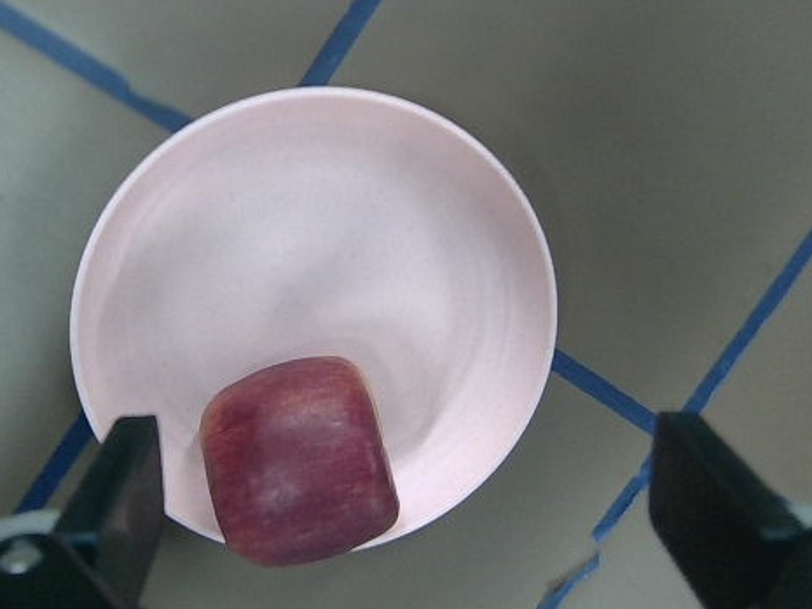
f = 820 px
Q: Assuming the apple stays put, should the plate at column 313, row 220 be carried down or up in the picture to reach it?
A: down
Q: Comparing the gripper with the apple, is the gripper the one farther to the right?
A: yes
Q: Relative to the gripper, is the plate at column 313, row 220 on the right or the left in this photo?
A: left
